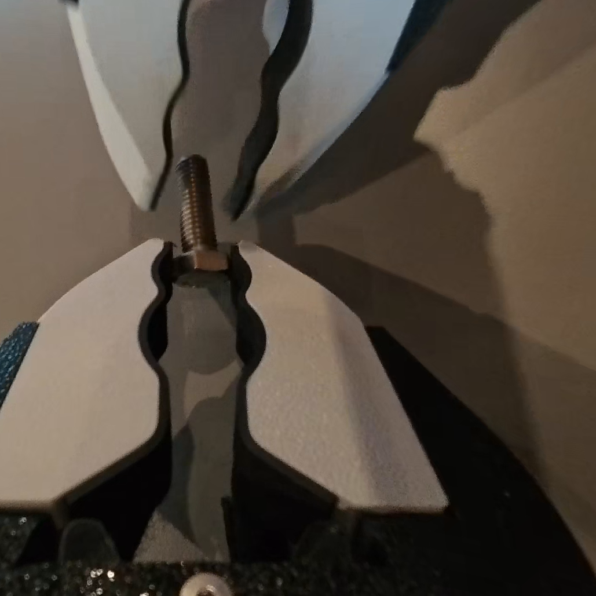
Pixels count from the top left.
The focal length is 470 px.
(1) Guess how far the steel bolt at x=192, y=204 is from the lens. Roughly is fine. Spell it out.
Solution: One hundred twenty-three millimetres
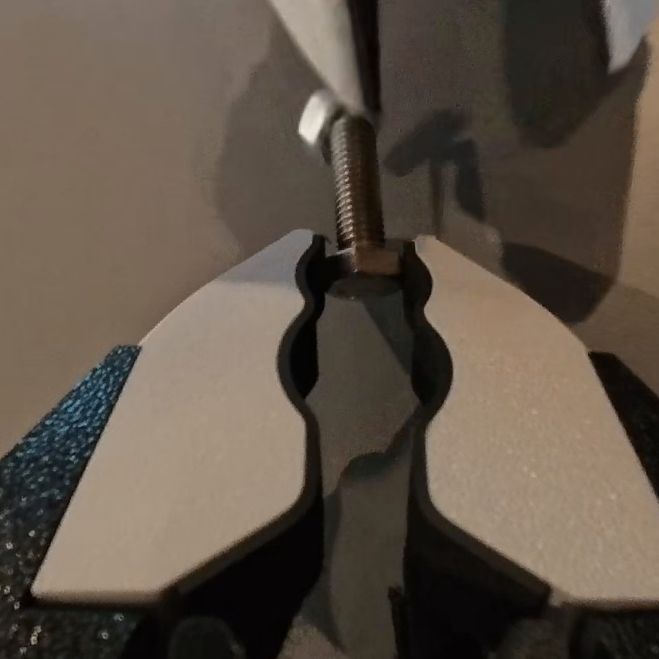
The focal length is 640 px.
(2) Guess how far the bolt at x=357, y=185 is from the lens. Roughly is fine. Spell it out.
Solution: One hundred twenty-five millimetres
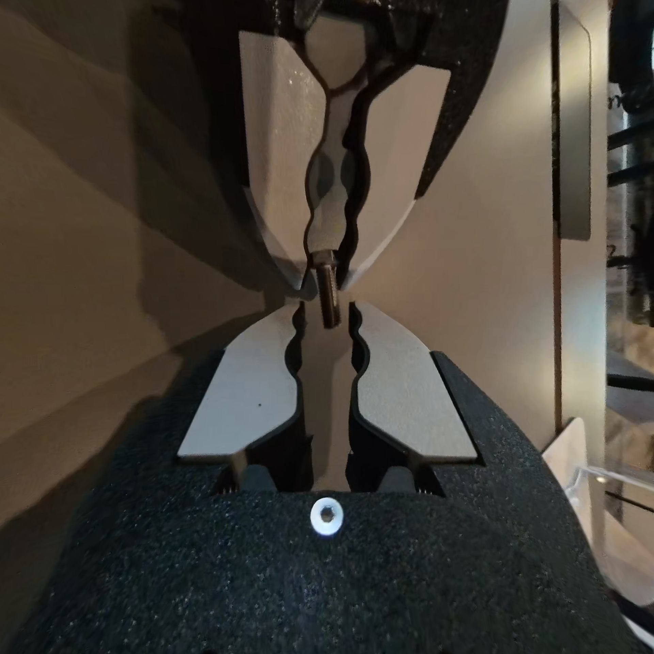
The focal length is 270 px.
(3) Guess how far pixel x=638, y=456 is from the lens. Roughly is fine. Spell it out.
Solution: Three thousand one hundred eighty millimetres
